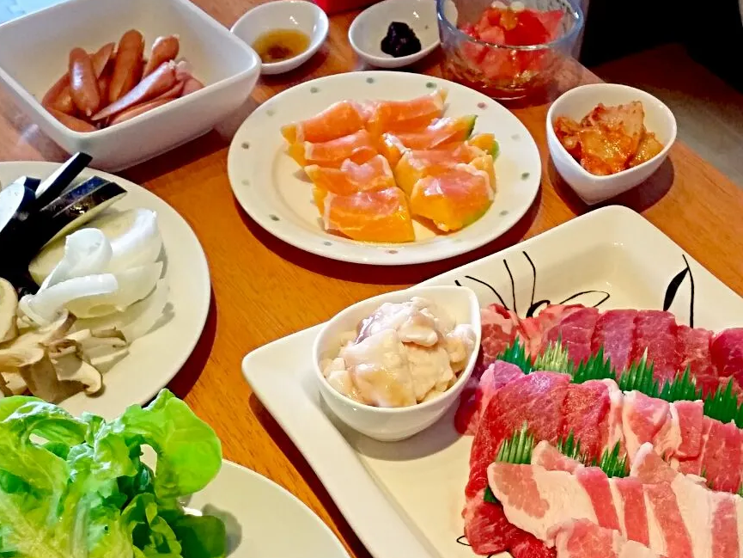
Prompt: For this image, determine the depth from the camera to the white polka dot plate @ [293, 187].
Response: In this image, the depth of the white polka dot plate @ [293, 187] is roughly 91.6 centimeters.

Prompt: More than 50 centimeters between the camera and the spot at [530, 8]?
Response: Yes

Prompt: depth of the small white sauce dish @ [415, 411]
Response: The camera sees the small white sauce dish @ [415, 411] at a depth of 73.8 centimeters.

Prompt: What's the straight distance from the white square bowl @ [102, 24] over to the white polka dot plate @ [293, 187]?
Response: Taking depth into account, the white square bowl @ [102, 24] and the white polka dot plate @ [293, 187] are 20.3 centimeters apart.

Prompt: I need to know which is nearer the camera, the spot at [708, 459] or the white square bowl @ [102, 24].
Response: Looking at the spot at [708, 459] and the white square bowl @ [102, 24], the camera sits closer to the spot at [708, 459].

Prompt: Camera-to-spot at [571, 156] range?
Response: The estimated depth of the spot at [571, 156] from the camera is 89.7 centimeters.

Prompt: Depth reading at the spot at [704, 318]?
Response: The depth at the spot at [704, 318] is 81.7 centimeters.

